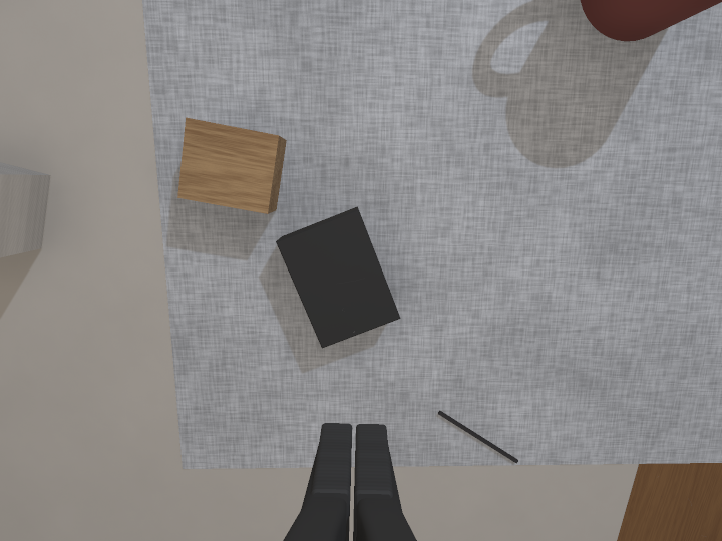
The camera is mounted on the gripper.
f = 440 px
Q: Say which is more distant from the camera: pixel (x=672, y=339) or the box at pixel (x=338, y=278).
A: Pixel (x=672, y=339).
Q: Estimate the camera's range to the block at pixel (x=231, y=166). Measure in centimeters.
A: 25.8 cm.
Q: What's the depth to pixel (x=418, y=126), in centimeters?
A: 28.8 cm.
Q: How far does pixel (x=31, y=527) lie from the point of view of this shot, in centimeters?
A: 34.1 cm.
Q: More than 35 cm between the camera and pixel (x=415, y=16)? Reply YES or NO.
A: NO.
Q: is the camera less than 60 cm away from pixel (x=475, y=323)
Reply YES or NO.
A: YES.
